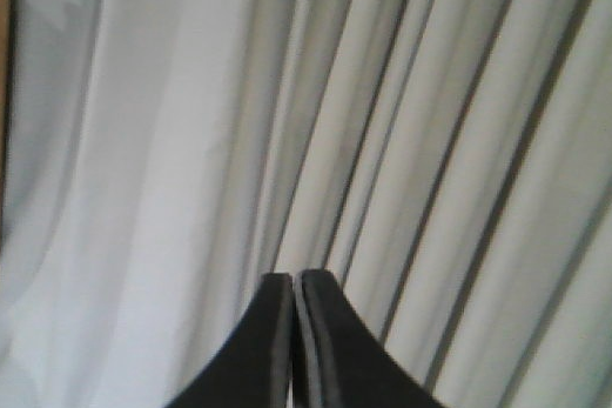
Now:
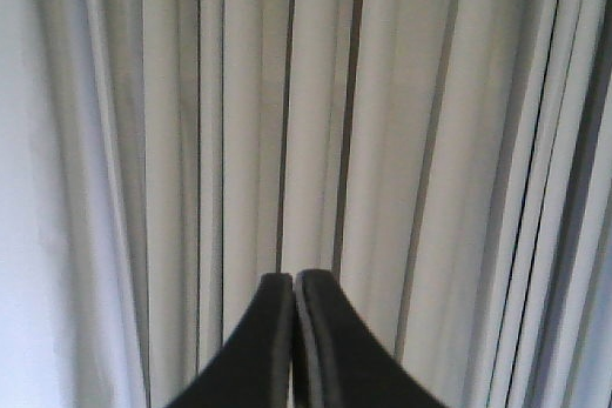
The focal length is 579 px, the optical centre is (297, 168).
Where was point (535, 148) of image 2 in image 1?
out of view
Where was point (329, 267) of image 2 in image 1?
[437, 344]
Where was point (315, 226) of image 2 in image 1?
[435, 301]
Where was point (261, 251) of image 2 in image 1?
[375, 307]
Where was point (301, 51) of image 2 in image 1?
[470, 134]
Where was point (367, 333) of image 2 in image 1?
on the gripper
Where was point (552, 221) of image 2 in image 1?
out of view
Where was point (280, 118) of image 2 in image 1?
[429, 189]
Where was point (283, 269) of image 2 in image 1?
[392, 332]
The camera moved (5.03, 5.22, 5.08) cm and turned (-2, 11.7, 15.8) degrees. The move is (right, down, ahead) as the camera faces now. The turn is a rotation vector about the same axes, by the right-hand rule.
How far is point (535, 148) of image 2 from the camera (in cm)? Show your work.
Same point in image 1: out of view, so can't triangulate
Estimated depth ~ 96.8 cm
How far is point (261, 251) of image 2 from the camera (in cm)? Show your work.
Same point in image 1: (375, 307)
Lens distortion: small
Corrected for the turn = (375, 307) rotated by (2, -11.7, -15.8) degrees = (289, 275)
Disparity in x = 289 - 261 = 28 px
Pixels from centre = 289 - 297 = -8 px
Depth = (focal length * move right - pixels from centre * move ahead) / disparity = (579 * 5.03 - (-8) * 5.08) / 28 = (2912.37 - (-40.64)) / 28 = 2953.01 / 28 = 105.5 cm
